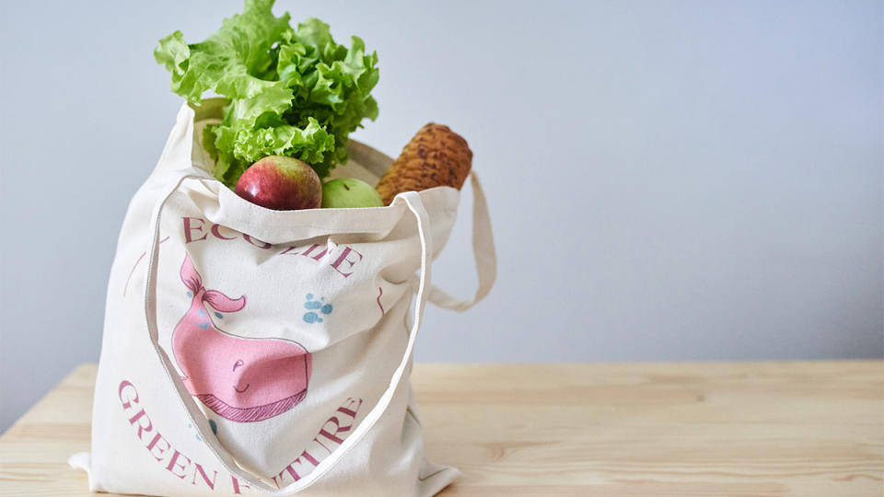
<question>Roughly how far is the green apple at x=349, y=194 from the red apple at x=281, y=184 in the actual scene? Measure in centimeters.</question>
<answer>It's about 7.8 centimetres.</answer>
<question>Roughly how far is the bag strap at x=479, y=254 from the spot at x=785, y=115 in the actual scene? Measure in centimeters.</question>
<answer>It's about 54.3 centimetres.</answer>
<question>Roughly how far is the spot at x=493, y=47 from the seeded bread roll at x=427, y=163 in the actual scene? Measure in centimeters.</question>
<answer>It's about 42.5 centimetres.</answer>
<question>Roughly how far is the spot at x=513, y=114 from the spot at x=131, y=319 in the actual scene? Measure in centimeters.</question>
<answer>It's about 65.9 centimetres.</answer>
<question>Check which of the red apple at x=281, y=184 and the bag strap at x=479, y=254 is farther from the camera.</question>
<answer>Farther: the bag strap</answer>
